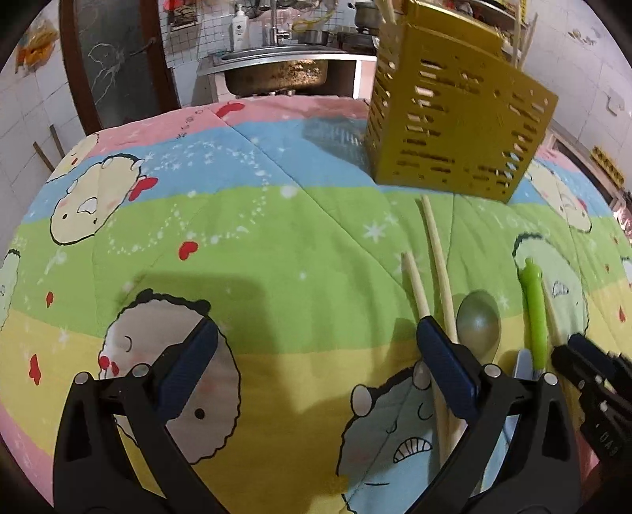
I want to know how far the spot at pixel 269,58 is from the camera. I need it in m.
0.643
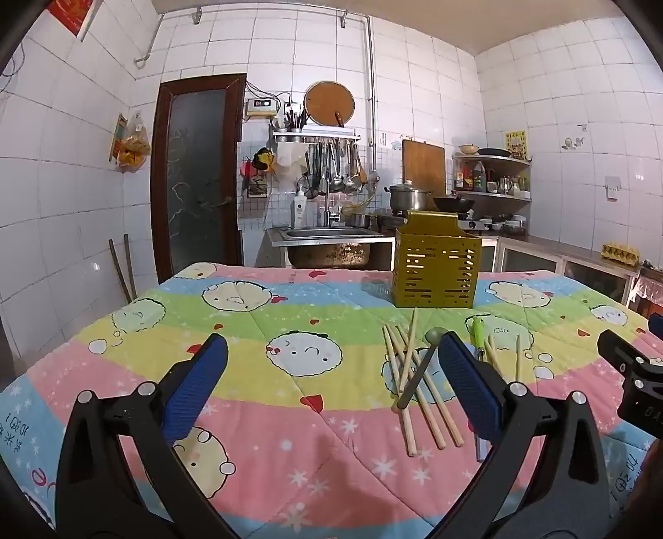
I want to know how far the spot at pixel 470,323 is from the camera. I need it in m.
0.350
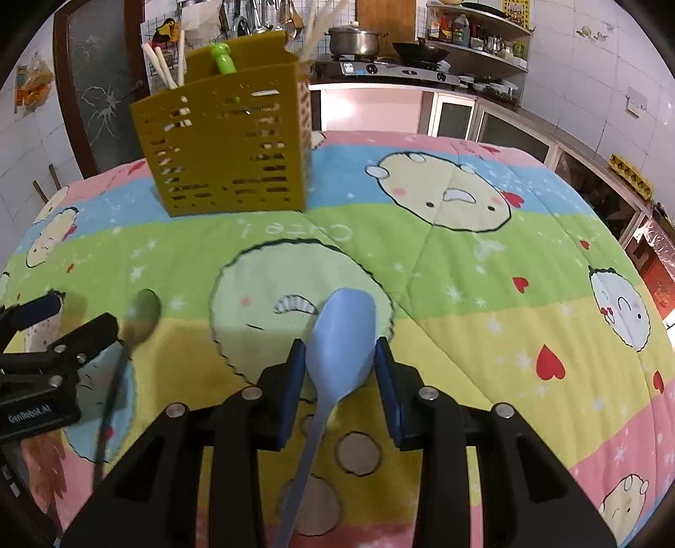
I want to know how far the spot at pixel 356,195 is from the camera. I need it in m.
0.232
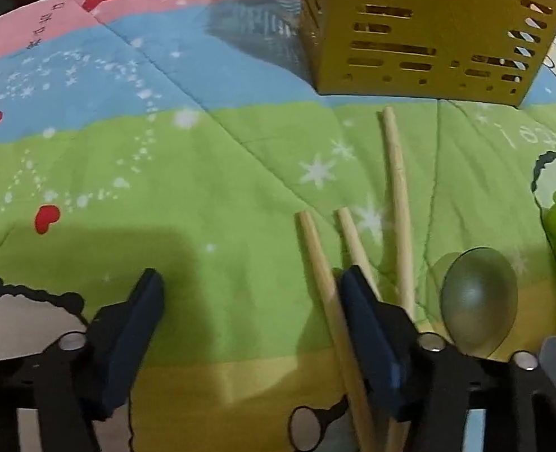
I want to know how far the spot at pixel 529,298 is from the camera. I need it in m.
0.117
